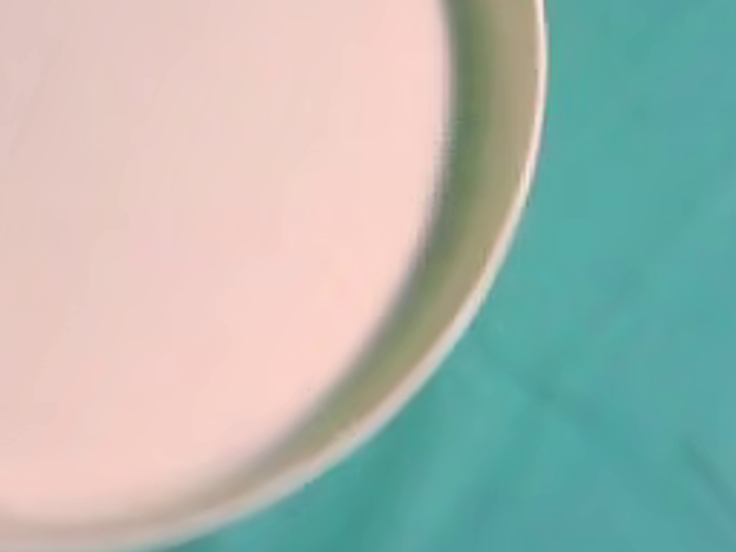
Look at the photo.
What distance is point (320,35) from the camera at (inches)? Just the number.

12.2

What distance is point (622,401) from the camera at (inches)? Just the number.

11.4

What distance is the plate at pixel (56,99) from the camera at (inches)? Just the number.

11.9

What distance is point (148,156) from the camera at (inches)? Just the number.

11.8

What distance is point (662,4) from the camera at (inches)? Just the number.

12.6

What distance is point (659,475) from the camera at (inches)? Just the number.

11.2

